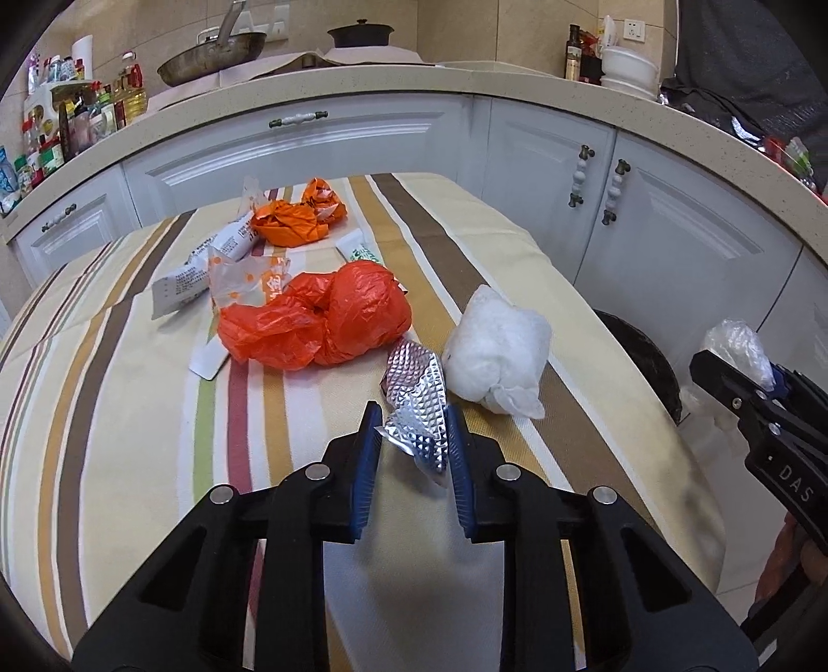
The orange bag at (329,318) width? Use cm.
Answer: 4.6 centimetres.
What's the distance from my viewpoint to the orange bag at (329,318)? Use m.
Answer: 0.143 metres.
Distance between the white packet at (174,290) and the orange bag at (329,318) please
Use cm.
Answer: 12.7 centimetres.
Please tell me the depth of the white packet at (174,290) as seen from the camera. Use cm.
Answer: 16.8 centimetres.
